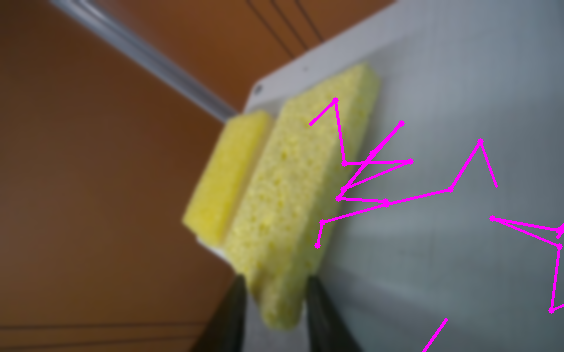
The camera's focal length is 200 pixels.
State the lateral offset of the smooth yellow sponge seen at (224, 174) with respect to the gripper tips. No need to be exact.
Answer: 4 cm to the left
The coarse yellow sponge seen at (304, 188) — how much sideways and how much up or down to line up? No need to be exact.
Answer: 2 cm to the right and 3 cm up
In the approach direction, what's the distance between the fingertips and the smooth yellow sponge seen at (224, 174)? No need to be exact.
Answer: approx. 10 cm
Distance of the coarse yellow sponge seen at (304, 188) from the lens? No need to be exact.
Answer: approx. 10 cm
